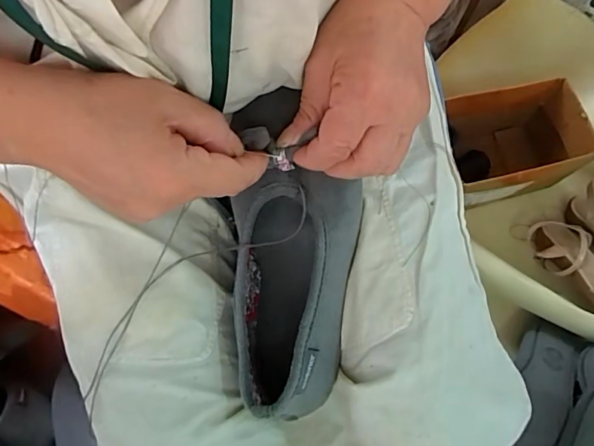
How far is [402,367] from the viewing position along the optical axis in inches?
12.19

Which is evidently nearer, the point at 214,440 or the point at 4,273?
the point at 214,440

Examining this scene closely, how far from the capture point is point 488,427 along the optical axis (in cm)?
30.3

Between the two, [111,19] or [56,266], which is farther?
[56,266]

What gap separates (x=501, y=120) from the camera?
797 millimetres

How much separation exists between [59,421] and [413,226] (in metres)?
0.540

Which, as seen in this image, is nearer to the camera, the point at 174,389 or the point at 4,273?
the point at 174,389

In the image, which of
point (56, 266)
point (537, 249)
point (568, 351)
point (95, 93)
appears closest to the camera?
point (95, 93)

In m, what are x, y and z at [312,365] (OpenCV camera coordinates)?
(0.011, 0.097, 0.316)

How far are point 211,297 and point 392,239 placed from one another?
0.138 metres

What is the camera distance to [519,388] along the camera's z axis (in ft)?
1.113

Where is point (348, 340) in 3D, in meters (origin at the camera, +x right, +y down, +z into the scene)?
(0.038, 0.087, 0.340)

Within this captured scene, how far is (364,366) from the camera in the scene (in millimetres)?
329

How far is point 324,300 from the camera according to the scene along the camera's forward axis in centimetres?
32.0

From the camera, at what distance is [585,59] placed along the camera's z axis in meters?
0.749

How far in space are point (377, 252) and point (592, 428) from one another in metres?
0.480

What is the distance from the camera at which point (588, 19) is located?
742 mm

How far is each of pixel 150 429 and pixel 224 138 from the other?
0.193 m

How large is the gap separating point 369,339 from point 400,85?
0.572ft

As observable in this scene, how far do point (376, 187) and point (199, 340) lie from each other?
167 mm

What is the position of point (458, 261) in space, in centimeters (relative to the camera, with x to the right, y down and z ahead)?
(12.4, 3.0, 34.7)

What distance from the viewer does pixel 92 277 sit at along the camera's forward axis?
335mm

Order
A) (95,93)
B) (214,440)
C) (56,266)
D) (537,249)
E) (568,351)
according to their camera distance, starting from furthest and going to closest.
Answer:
(537,249), (568,351), (56,266), (214,440), (95,93)
